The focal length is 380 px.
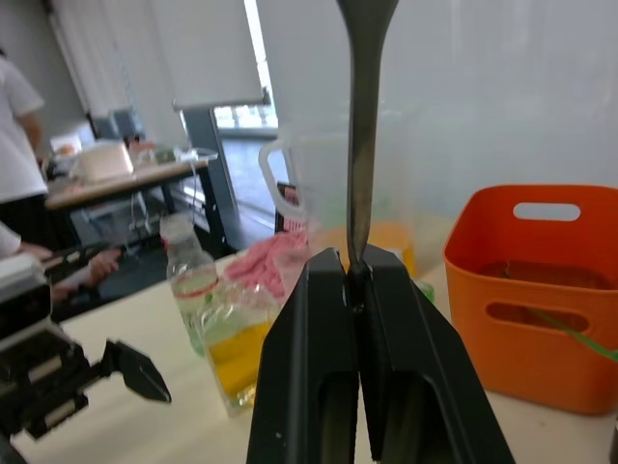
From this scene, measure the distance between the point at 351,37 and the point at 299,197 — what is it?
0.534m

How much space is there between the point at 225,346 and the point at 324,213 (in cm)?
24.9

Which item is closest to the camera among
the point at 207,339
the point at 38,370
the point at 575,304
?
the point at 38,370

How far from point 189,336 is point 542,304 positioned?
422mm

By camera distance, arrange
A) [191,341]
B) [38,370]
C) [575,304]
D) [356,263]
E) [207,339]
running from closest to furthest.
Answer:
[356,263] < [38,370] < [575,304] < [207,339] < [191,341]

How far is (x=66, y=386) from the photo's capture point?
0.255 metres

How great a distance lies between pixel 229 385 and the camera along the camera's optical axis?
1.339ft

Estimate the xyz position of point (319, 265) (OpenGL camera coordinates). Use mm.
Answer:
(2, -7, -75)

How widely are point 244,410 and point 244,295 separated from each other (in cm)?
13.2

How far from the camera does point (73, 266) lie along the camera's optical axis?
30.4cm

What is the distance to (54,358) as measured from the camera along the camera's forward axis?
253mm

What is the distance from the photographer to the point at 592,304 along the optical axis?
0.293 metres

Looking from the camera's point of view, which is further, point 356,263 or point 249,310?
point 249,310

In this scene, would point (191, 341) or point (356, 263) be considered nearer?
point (356, 263)

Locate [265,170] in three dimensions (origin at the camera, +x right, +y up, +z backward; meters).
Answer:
(-0.066, 0.091, -0.588)

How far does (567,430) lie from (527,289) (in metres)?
0.145

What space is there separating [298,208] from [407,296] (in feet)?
1.789

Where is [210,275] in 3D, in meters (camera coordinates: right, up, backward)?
(-0.128, -0.061, -0.497)

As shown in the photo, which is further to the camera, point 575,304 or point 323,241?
point 323,241

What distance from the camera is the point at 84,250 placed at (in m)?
0.315

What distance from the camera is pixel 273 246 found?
2.442ft

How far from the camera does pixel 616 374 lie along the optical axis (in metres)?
0.321

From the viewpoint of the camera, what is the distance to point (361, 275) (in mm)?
77
